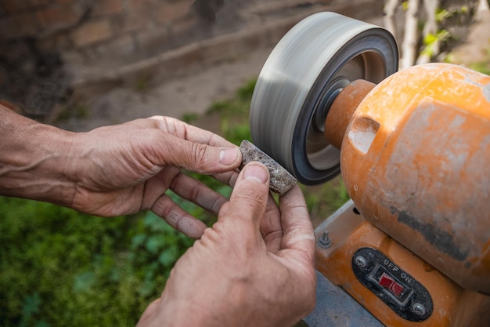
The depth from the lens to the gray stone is 0.375 m.
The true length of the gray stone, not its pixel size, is 0.045 m.
